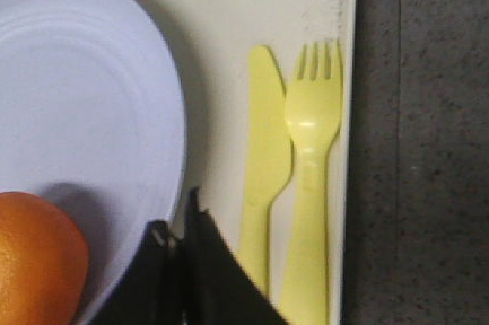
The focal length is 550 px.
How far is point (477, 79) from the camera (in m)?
0.241
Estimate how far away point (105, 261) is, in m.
0.277
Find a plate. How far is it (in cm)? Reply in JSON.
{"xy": [37, 87], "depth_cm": 33.4}
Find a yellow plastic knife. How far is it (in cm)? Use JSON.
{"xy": [269, 164], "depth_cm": 25.8}
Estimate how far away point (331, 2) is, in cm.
27.4
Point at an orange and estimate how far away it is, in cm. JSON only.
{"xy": [10, 262], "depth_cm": 22.9}
